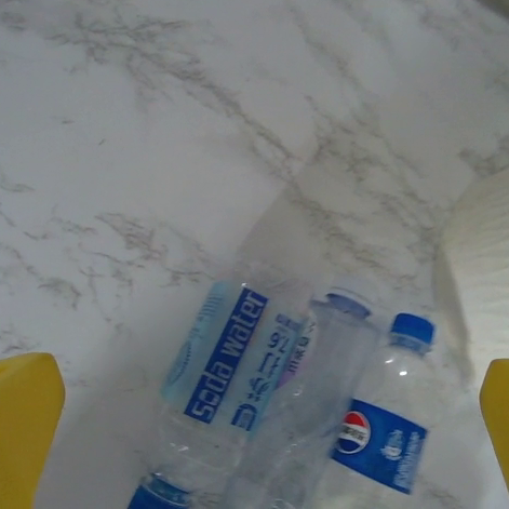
If the blue-capped bottle at pixel x=224, y=374 stays put and the blue cap at pixel x=406, y=324 is nudged sideways toward it, is the blue cap at pixel x=406, y=324 nudged right or left? -> left
If this photo were rotated 90 degrees counterclockwise, would the blue cap at pixel x=406, y=324 be above or below the blue-capped bottle at pixel x=224, y=374? -> above
